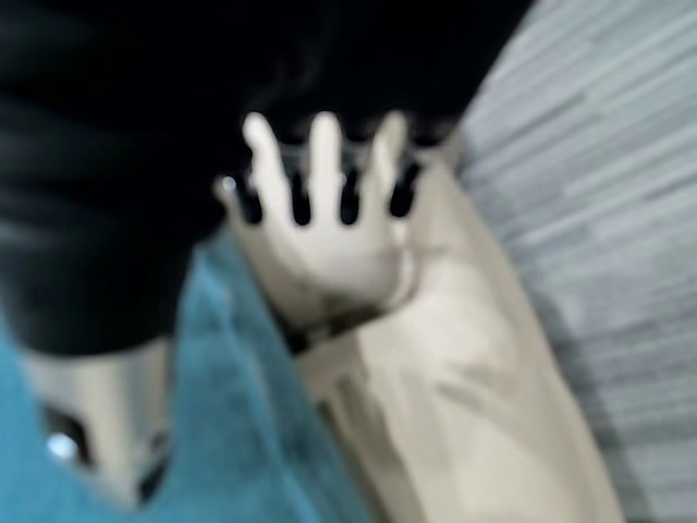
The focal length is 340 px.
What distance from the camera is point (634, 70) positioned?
605 millimetres

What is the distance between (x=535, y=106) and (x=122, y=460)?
87.7 cm

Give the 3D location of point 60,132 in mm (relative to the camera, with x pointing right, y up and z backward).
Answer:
(-35, 19, -44)

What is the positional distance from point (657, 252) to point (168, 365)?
649 millimetres

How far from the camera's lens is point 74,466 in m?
0.067

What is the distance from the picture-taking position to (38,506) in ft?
0.384

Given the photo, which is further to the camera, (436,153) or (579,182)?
(579,182)

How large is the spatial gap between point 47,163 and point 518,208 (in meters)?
0.720

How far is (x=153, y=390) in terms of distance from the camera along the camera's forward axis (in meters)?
0.067

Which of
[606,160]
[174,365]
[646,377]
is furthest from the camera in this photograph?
[606,160]

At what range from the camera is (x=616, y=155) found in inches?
22.51

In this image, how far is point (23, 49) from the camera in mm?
39

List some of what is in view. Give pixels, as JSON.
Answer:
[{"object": "sofa", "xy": [436, 381]}]

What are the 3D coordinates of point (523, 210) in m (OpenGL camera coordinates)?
(0.352, 0.124, -0.636)

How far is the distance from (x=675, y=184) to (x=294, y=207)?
646 mm

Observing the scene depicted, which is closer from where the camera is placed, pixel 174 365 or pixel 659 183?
pixel 174 365

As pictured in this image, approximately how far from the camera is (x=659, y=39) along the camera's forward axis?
0.596 meters

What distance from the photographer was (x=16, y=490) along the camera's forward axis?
11.6 centimetres
